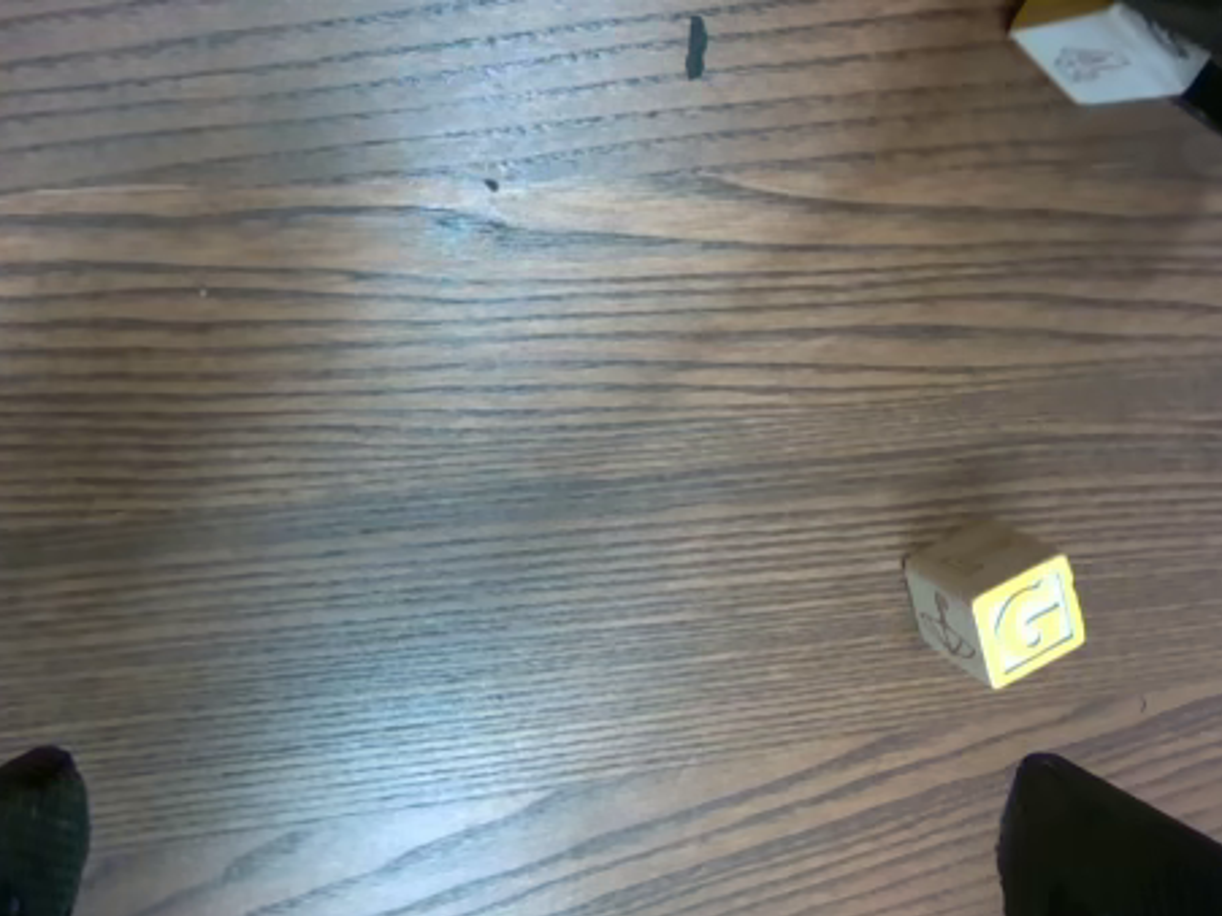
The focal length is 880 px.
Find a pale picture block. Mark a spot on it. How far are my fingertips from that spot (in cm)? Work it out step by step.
Where the fingertips would meet: pixel (523, 801), depth ≈ 9.5 cm
Pale picture block: pixel (990, 581), depth ≈ 22.8 cm
Ahead = object depth − fingertip depth = 22.8 − 9.5 = 13.3 cm
Right of the fingertips ≈ 12.0 cm
Down from the fingertips ≈ -1.0 cm
Straight-line distance = √(ahead² + right² + down²) = √(13.3² + 12.0² + (-1.0)²) = 17.9 cm
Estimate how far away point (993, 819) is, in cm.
28.8
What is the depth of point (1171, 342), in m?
0.252
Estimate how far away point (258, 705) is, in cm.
22.3
